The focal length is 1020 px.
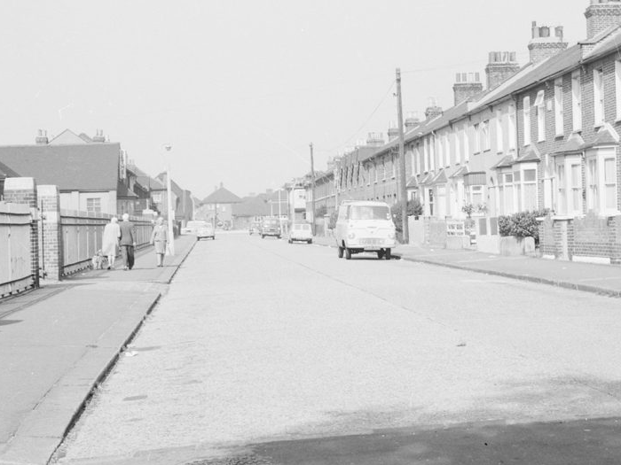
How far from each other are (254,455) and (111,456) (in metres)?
0.99

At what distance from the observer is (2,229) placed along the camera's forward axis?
63.5 feet

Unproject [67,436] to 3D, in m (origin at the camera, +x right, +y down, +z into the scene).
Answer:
(-1.75, 1.47, 7.57)

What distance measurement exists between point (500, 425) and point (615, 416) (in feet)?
2.87

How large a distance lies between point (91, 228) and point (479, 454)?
28.8 m

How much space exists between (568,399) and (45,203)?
63.7 ft

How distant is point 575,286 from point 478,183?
27325 millimetres

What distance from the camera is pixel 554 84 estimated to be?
1494 inches

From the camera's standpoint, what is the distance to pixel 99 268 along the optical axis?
107 feet

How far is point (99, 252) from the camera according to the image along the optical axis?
32545 millimetres

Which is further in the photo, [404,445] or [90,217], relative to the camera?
[90,217]

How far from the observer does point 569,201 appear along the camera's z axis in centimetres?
3561

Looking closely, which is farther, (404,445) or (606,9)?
(606,9)

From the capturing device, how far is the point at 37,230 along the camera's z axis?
933 inches

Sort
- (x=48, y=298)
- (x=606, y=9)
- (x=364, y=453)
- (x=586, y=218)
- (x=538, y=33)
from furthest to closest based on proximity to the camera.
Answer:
(x=538, y=33), (x=606, y=9), (x=586, y=218), (x=48, y=298), (x=364, y=453)

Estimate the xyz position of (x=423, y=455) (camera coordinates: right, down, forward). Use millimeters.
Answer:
(687, 1354, 6224)

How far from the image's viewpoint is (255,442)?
6.96 metres

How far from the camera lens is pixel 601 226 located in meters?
28.5

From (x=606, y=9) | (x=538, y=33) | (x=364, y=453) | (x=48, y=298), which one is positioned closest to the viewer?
(x=364, y=453)

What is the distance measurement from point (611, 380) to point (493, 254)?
2831cm

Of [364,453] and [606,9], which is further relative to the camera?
[606,9]

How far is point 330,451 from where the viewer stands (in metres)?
6.52

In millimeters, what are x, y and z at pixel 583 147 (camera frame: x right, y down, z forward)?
(9134, -2846, 33754)
